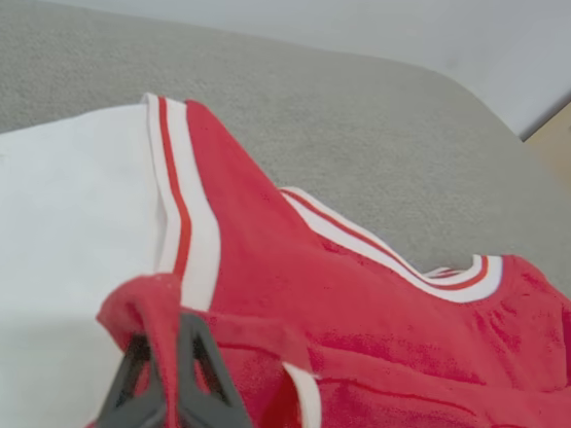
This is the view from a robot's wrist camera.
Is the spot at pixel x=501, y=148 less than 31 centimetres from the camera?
No
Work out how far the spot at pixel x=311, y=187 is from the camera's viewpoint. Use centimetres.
30.3 centimetres
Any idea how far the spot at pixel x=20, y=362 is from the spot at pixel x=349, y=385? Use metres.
0.094 metres
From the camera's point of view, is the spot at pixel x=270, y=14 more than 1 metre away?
No
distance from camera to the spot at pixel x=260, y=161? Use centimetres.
29.2 centimetres
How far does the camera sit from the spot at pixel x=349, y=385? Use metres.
0.150 metres
